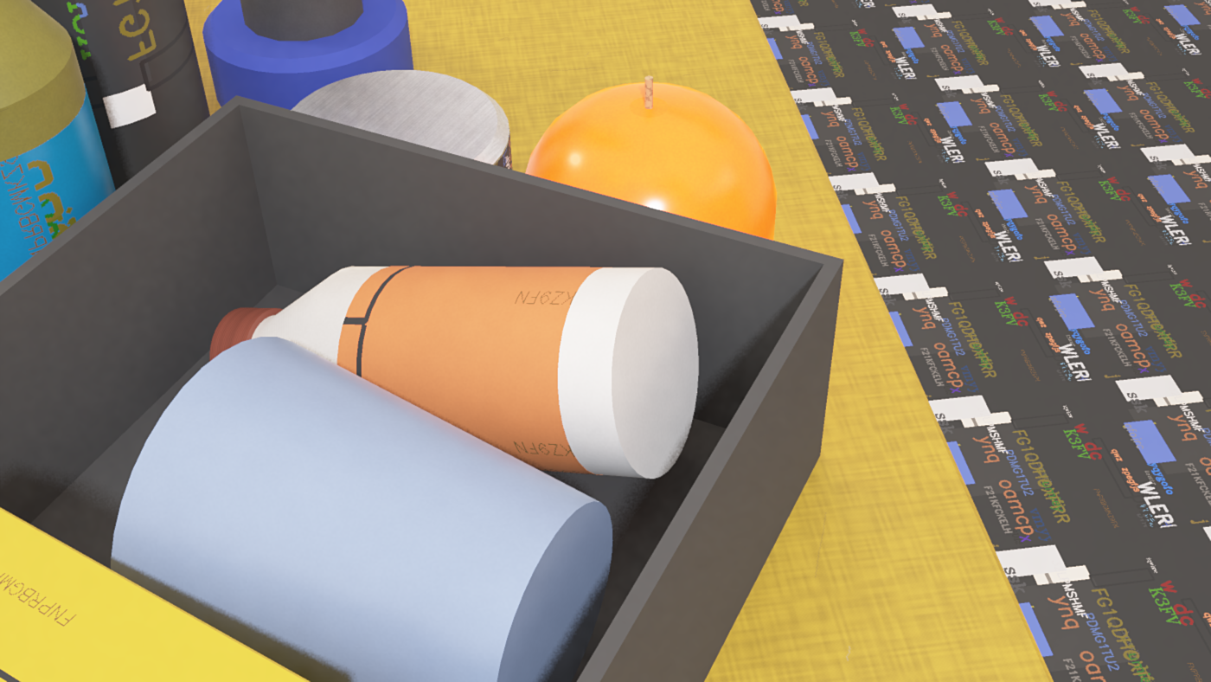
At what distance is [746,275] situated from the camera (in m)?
0.397

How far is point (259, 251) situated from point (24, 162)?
3.72 inches

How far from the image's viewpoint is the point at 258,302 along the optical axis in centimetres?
48.6

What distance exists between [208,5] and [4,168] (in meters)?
0.277

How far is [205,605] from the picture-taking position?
0.321m

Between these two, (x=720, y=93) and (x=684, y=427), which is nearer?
(x=684, y=427)

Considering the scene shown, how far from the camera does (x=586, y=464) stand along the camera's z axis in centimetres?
37.3

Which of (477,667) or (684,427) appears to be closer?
(477,667)

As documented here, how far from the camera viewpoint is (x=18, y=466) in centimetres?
40.1

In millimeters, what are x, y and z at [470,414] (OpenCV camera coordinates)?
(-35, 19, 376)

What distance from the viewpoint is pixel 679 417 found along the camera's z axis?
1.291ft

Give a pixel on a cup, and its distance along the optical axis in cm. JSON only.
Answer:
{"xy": [358, 530], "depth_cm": 31.2}

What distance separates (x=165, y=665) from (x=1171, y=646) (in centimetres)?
144.0

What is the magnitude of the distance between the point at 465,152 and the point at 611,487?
0.141 meters

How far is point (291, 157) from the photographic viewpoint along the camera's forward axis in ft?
1.478

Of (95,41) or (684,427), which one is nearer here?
(684,427)

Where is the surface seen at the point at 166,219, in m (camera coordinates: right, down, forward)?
(-0.132, -0.036, 0.430)

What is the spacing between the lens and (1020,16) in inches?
100.66
